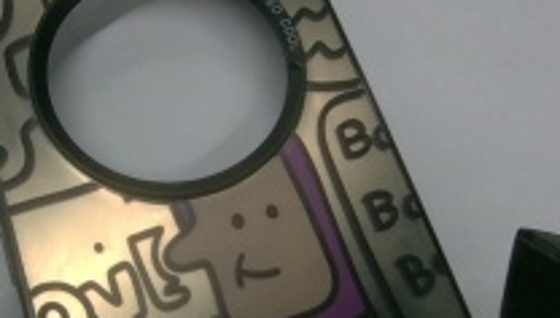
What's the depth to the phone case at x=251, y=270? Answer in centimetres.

The distance from the camera to the phone case at x=251, y=270 is 10.9 cm.

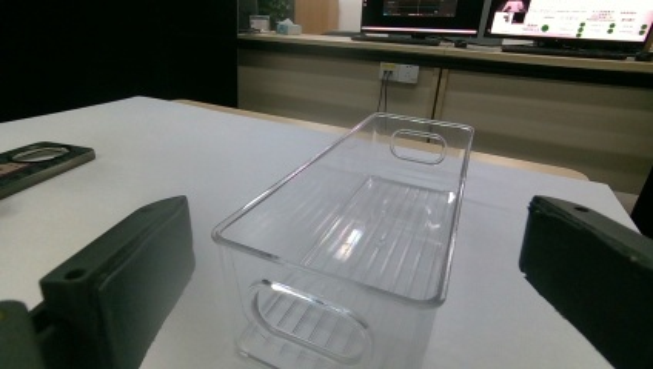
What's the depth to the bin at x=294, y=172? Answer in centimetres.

The distance from the camera to the bin at x=294, y=172 is 20.1 cm.

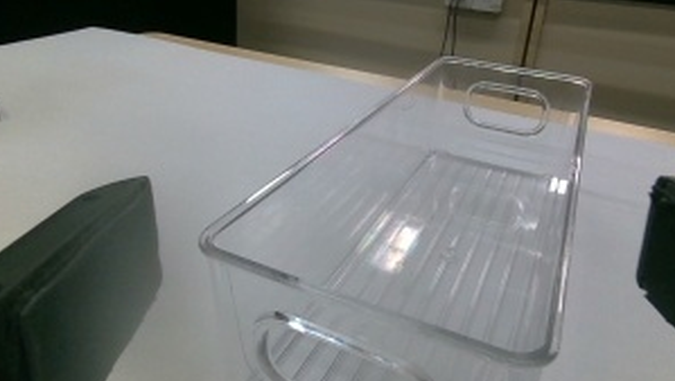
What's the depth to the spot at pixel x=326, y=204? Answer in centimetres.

The distance from the camera to the spot at pixel x=326, y=204 is 21.3 cm.

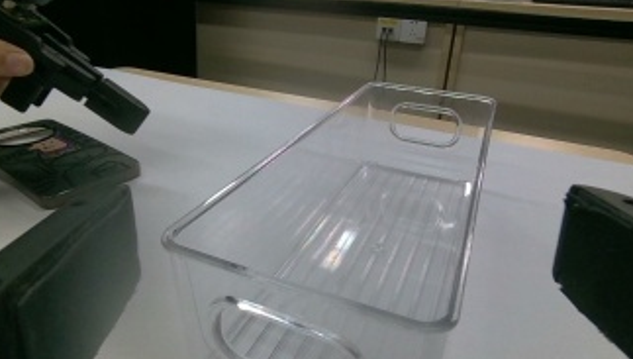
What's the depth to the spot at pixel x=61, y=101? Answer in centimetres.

The distance from the camera to the spot at pixel x=61, y=101 is 50.7 cm.

